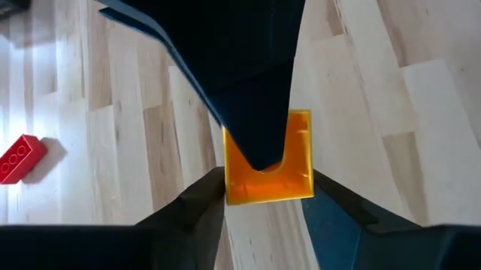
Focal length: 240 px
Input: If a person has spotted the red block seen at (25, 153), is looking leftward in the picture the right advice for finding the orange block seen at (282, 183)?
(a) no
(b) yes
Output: a
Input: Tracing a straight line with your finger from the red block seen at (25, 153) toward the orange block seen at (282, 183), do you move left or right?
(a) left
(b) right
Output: b
